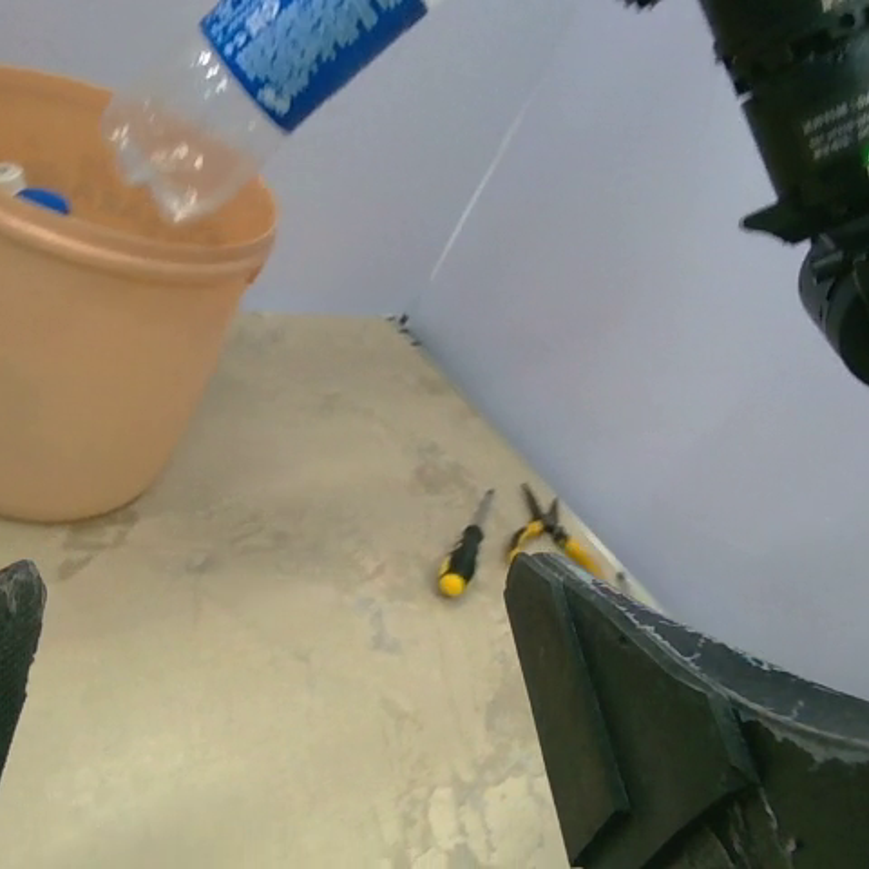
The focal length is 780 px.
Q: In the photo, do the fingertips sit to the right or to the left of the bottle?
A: right
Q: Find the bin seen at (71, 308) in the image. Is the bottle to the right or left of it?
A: right
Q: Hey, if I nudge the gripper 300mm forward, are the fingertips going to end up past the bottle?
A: yes
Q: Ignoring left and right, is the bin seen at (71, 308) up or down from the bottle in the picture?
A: down
